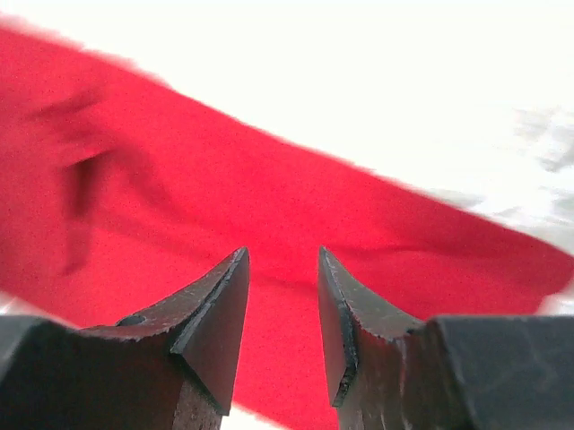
the spot at pixel (343, 365) camera depth (inches): 3
distance from camera to the spot at pixel (343, 94) (inches): 10
the spot at pixel (126, 301) vs the spot at pixel (507, 155) farther: spot at pixel (126, 301)
nearest to cam (the spot at pixel (534, 72)|the spot at pixel (112, 65)): spot at pixel (534, 72)
